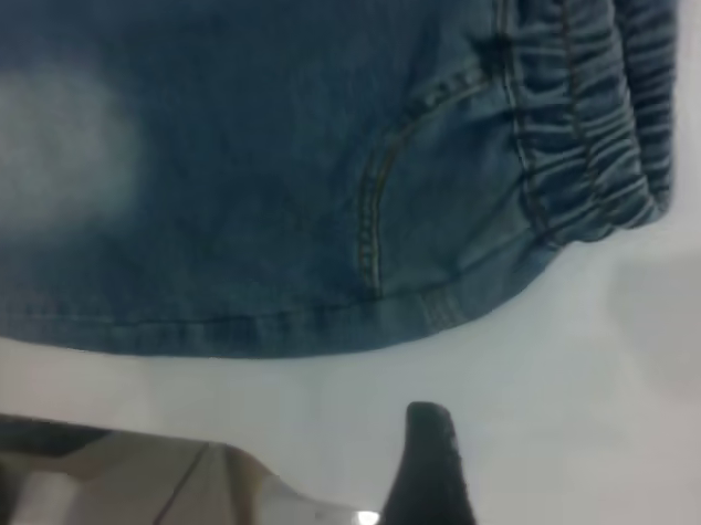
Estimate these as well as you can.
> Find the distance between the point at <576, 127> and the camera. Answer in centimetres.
Roughly 25.4 cm.
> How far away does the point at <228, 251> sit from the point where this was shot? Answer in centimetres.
Roughly 33.5 cm.
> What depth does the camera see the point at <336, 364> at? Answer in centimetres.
Roughly 32.2 cm.
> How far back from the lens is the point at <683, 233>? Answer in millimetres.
Roughly 244 mm.
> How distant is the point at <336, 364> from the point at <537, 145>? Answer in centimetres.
Roughly 13.7 cm.
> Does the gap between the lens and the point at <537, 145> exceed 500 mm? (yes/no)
No.
